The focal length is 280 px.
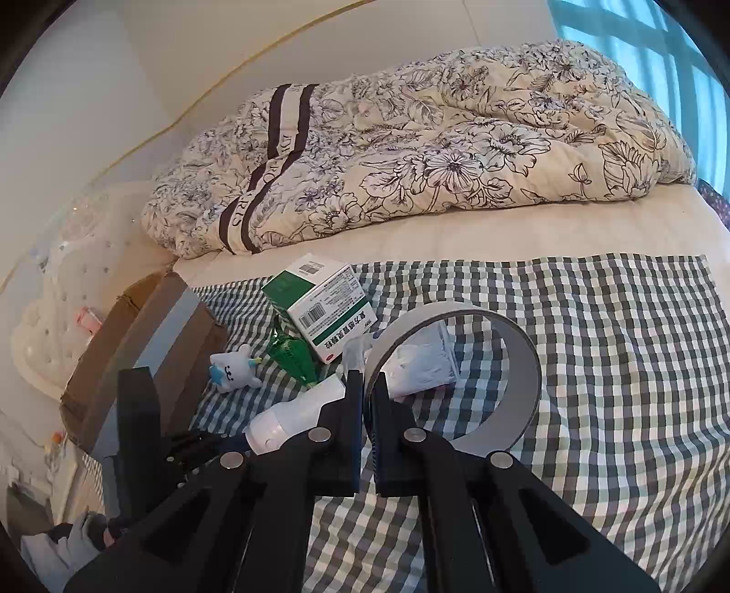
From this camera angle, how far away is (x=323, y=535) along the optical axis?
0.173 meters

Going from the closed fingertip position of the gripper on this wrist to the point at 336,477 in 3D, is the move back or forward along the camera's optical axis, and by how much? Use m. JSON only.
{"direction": "back", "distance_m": 0.064}

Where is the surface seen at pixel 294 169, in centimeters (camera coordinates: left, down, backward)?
(17.9, -35.2, -64.5)

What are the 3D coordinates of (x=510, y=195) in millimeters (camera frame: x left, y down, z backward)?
(-206, -157, -338)

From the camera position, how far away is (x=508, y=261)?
0.298 m

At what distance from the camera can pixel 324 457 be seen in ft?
0.239

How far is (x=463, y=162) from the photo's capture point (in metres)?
0.360

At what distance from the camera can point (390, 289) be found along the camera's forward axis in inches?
13.47

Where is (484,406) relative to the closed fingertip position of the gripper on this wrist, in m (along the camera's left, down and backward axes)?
(-0.094, 0.043, -0.071)

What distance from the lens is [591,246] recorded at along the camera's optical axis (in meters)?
0.252

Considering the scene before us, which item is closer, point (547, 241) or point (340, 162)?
point (547, 241)

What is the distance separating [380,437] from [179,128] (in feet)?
6.698

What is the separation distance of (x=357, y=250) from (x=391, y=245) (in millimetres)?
59

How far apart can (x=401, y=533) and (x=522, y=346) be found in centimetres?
16.2

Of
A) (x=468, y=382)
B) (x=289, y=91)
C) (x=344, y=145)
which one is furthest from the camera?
(x=289, y=91)

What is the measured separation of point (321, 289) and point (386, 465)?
20.1 cm

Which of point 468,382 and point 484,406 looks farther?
point 468,382

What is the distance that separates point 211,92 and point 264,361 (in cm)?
159.0

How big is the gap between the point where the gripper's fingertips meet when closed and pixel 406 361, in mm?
101

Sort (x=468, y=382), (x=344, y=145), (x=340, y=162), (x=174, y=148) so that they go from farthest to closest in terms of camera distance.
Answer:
(x=174, y=148)
(x=344, y=145)
(x=340, y=162)
(x=468, y=382)

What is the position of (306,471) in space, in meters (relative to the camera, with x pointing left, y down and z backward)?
(0.015, 0.043, -0.063)

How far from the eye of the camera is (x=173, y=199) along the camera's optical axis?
754 mm

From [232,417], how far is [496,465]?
1.045ft

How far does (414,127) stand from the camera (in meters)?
0.543

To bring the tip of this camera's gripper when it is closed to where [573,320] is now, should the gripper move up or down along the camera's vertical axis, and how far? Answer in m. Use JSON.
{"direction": "up", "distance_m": 0.023}

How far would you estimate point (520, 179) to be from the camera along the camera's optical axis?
319mm

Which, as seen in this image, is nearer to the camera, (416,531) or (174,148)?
(416,531)
